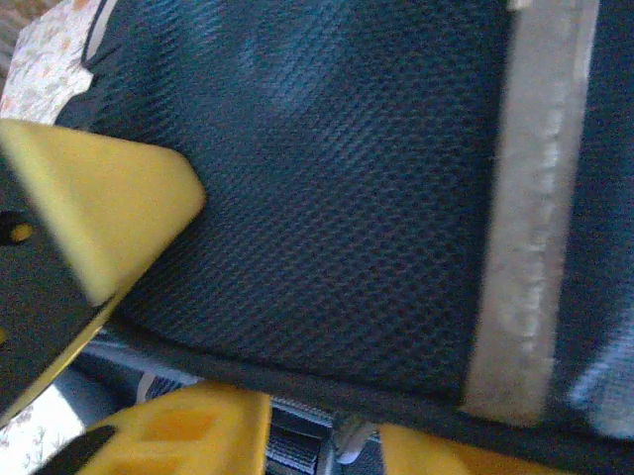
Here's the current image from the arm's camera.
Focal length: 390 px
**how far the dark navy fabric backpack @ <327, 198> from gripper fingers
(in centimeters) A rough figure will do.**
Approx. 5 cm

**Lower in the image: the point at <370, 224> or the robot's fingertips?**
The robot's fingertips

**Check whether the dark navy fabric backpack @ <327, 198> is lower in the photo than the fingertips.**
No

